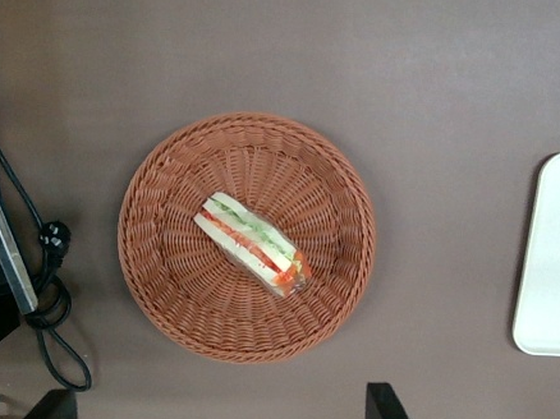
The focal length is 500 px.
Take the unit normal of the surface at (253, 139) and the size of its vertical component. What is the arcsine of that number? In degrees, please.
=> 41
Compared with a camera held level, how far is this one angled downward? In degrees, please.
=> 80
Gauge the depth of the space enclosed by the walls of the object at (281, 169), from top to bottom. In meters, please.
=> 0.04
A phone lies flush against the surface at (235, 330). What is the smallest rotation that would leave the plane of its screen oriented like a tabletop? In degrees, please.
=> 42
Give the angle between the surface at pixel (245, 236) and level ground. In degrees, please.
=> 53
